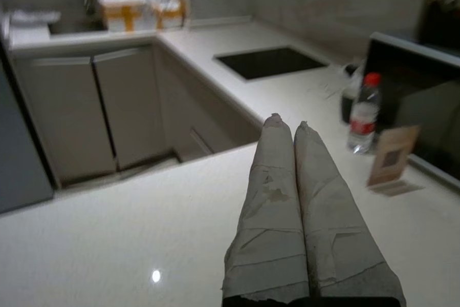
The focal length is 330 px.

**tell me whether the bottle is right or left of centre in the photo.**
right

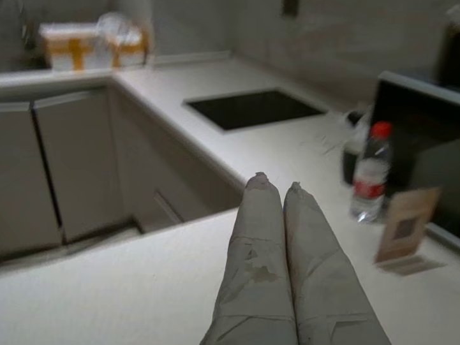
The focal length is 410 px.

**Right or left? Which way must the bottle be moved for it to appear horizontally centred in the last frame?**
left

